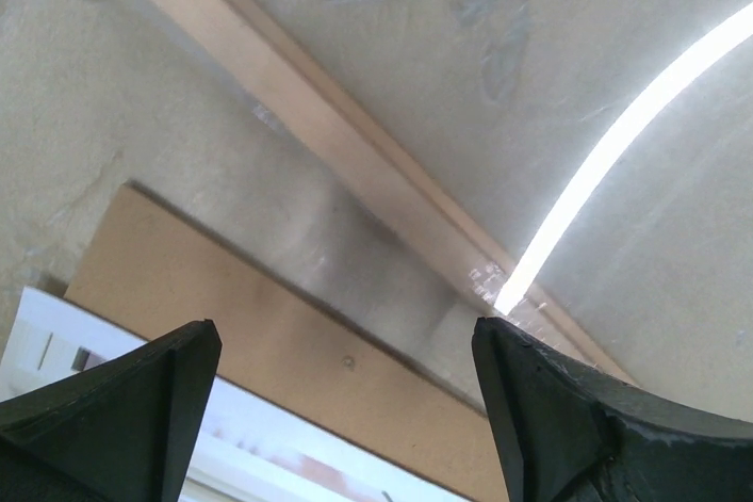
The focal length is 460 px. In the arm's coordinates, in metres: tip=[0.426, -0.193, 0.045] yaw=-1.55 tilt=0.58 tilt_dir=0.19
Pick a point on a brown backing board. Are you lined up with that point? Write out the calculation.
Brown backing board: at (159, 278)
Going straight down, the gripper lands at: (358, 298)
Gap right in the picture ~ -0.076 m
Gap up in the picture ~ 0.007 m
Picture right, in the arm's axes = (cos(yaw), sin(yaw)) = (cos(-1.55), sin(-1.55)) = (0.021, -1.000)
Picture up, in the arm's axes = (-sin(yaw), cos(yaw)) = (1.000, 0.021)
Move = gap right * picture right + gap up * picture up = -0.076 * (0.021, -1.000) + 0.007 * (1.000, 0.021) = (0.005, 0.076) m
New position = tip + move = (0.426, -0.193) + (0.005, 0.076) = (0.431, -0.117) m
Length of the move = sqrt(0.005**2 + 0.076**2) = 0.076 m
Lined up (within 0.02 m)? 0.076 >= 0.02, so no
